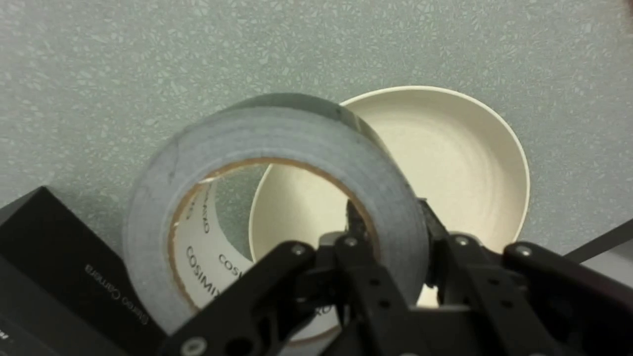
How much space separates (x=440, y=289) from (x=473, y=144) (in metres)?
0.217

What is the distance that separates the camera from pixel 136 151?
291 millimetres

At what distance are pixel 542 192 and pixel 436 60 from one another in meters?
0.188

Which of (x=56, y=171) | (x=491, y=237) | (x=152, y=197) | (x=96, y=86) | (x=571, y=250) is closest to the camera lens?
(x=152, y=197)

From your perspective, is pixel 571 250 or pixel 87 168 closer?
pixel 87 168

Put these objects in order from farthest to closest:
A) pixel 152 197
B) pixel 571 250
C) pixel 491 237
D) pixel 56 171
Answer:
pixel 571 250, pixel 491 237, pixel 56 171, pixel 152 197

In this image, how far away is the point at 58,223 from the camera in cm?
28.0

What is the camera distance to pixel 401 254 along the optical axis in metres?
0.135

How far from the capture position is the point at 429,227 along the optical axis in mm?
144

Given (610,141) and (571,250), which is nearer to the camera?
(610,141)

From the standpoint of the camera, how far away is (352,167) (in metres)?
0.126

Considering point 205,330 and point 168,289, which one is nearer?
point 205,330

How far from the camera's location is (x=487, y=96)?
0.313 meters

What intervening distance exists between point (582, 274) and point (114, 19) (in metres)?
0.292

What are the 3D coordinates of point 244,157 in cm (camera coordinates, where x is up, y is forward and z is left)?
(0.7, 12.6, 2.6)

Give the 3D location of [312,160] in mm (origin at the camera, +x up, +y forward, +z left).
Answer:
(6, 125, 2)

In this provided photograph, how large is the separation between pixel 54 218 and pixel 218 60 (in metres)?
0.176

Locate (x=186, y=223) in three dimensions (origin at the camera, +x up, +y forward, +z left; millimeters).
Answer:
(-18, 151, 55)

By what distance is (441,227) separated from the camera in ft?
0.462

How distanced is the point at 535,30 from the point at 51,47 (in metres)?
0.362

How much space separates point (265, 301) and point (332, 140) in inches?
2.22

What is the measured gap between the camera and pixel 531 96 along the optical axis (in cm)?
31.9

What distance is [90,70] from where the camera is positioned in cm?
25.9
